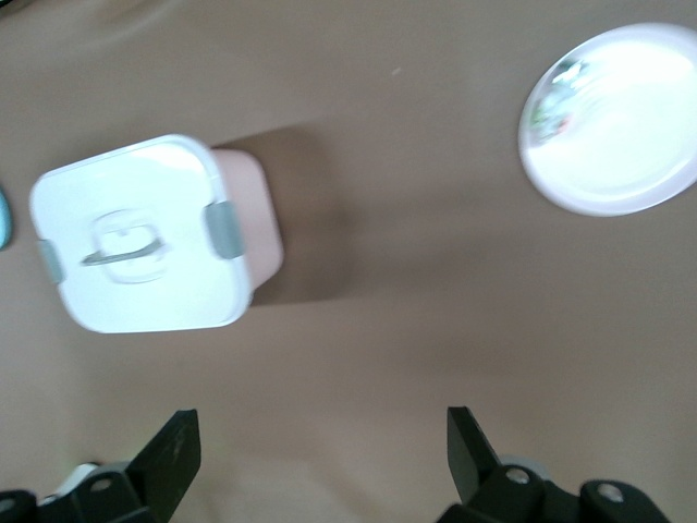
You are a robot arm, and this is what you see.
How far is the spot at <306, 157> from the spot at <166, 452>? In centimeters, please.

approximately 50.7 cm

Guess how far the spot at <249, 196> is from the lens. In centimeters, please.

approximately 55.6 cm

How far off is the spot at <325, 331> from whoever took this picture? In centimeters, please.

approximately 65.9 cm

